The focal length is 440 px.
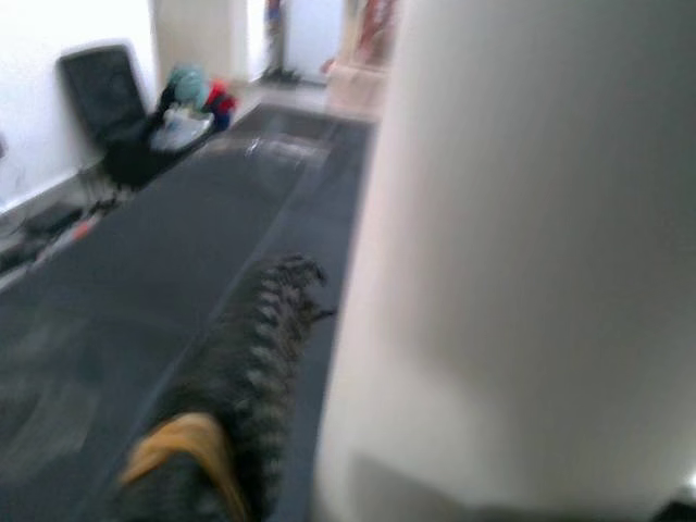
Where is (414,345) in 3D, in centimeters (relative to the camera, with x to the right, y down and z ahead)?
(0.9, 1.3, 6.3)

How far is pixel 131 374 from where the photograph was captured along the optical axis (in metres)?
0.279

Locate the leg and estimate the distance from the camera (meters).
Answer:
(522, 250), 0.059 meters

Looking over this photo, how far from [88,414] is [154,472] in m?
0.233

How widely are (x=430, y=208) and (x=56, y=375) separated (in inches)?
11.69

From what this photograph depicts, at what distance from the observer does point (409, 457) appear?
67 mm

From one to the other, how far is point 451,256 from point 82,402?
276 millimetres

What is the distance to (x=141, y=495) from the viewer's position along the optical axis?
0.062 m

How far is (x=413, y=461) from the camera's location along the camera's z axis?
68 millimetres

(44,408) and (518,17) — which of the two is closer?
(518,17)

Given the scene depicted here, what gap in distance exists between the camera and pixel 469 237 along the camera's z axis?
60mm

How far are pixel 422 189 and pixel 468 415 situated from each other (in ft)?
0.110

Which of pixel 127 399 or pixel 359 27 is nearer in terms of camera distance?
pixel 127 399

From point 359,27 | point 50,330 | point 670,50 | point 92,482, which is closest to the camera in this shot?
point 670,50

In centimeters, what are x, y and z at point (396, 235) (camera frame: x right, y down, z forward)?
(0.6, -0.3, 6.5)

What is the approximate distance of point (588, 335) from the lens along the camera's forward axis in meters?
0.060

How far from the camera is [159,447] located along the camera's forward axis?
0.220 ft

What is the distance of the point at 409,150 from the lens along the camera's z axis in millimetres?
64
